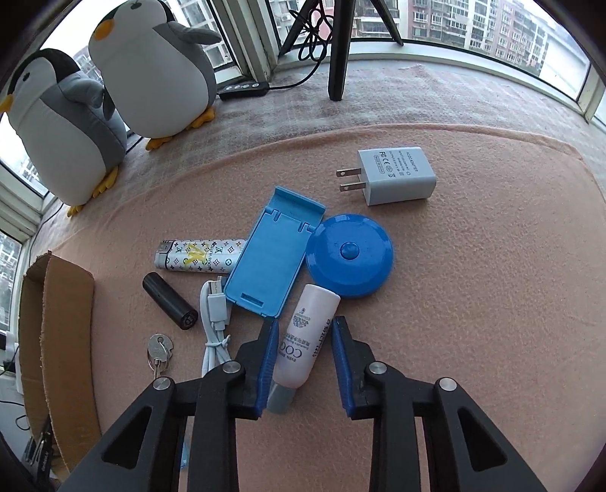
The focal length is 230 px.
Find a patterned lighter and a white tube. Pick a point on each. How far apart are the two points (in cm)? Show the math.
Patterned lighter: pixel (186, 255), depth ≈ 14.9 cm
White tube: pixel (316, 306), depth ≈ 11.4 cm
Difference across the image ≈ 9.3 cm
Depth difference = 14.9 - 11.4 = 3.5 cm
Total distance = √(difference across the image² + depth difference²) = √(9.3² + 3.5²) = 9.9 cm
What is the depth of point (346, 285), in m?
0.12
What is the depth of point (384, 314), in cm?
12.5
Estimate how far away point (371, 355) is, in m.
0.09
